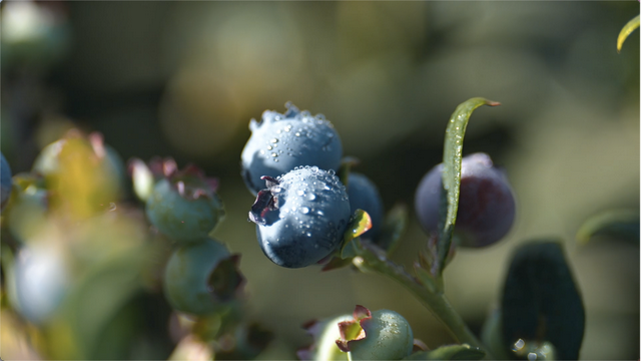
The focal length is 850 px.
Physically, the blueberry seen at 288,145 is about 0.015 m in length.
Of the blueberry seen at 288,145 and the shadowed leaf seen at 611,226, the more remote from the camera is the shadowed leaf.
